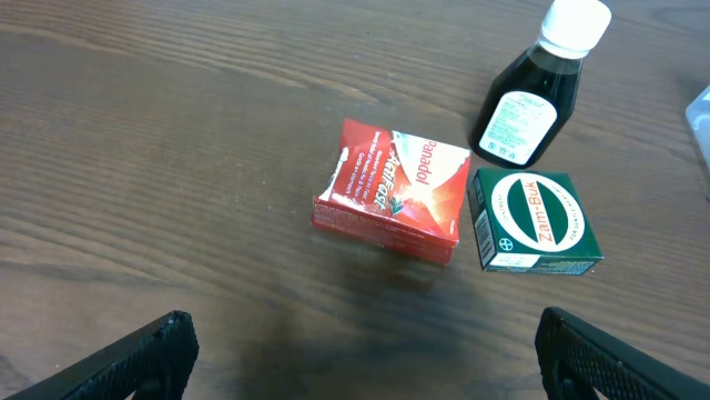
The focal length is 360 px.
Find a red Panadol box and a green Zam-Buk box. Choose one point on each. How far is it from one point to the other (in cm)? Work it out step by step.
Red Panadol box: at (391, 200), depth ≈ 20.6 cm
Green Zam-Buk box: at (536, 239), depth ≈ 20.7 cm
Gap across the image ≈ 8.7 cm
Depth gap = 20.7 - 20.6 = 0.1 cm
Distance = √(gap across the image² + depth gap²) = √(8.7² + 0.1²) = 8.7 cm
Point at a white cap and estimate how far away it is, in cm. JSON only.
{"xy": [578, 18], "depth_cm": 18.6}
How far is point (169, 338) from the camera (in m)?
0.088
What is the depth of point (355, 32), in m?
0.353
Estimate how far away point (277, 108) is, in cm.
28.5
